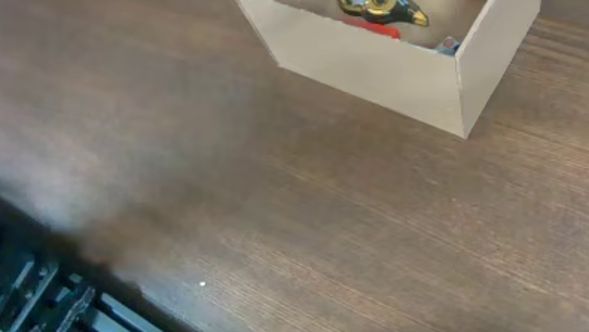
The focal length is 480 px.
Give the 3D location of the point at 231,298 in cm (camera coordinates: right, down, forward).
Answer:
(-4.8, 10.3, 38.1)

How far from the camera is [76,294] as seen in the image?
0.410 metres

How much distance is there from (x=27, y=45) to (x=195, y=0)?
22.5 cm

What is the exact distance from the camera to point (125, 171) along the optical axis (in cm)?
47.7

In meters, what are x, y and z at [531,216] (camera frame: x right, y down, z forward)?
(0.167, 0.035, 0.320)

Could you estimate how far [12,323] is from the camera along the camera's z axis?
16.46 inches

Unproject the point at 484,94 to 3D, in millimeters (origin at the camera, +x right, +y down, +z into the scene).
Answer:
(144, -54, 352)

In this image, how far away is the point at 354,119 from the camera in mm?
408

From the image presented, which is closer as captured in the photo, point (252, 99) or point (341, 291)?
point (341, 291)

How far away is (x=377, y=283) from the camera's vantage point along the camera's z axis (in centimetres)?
34.2

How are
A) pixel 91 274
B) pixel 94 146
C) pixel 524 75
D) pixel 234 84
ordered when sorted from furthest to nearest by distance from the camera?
pixel 94 146, pixel 234 84, pixel 91 274, pixel 524 75

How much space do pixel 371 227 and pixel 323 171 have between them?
0.064 m

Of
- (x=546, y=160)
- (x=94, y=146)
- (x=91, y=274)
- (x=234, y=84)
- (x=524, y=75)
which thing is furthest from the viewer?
(x=94, y=146)

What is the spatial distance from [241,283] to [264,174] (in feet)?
0.304

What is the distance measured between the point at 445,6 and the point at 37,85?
1.478ft

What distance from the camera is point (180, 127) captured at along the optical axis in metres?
0.476

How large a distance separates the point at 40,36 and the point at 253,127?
0.337 m

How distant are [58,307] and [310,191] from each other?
0.224 metres

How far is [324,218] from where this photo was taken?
379 millimetres

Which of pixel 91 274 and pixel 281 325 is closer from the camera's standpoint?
pixel 281 325

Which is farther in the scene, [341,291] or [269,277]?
[269,277]

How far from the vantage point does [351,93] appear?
419mm

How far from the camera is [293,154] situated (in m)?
0.415
